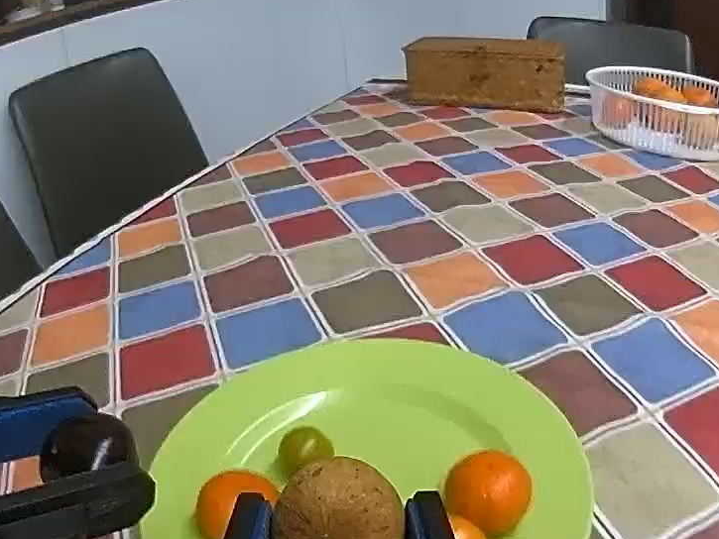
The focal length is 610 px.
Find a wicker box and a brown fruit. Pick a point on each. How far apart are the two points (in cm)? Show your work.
Wicker box: at (446, 71), depth ~ 88.3 cm
Brown fruit: at (336, 513), depth ~ 10.7 cm
Offset across the image ~ 49.0 cm
Depth offset = 88.3 - 10.7 = 77.6 cm
Total distance = sqrt(offset across the image**2 + depth offset**2) = sqrt(49.0**2 + 77.6**2) = 91.8 cm
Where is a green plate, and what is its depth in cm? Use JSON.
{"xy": [403, 406], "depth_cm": 34.6}
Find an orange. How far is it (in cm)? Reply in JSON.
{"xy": [485, 486], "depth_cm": 25.5}
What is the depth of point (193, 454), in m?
0.316
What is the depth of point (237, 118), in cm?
151.5
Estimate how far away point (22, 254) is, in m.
0.844
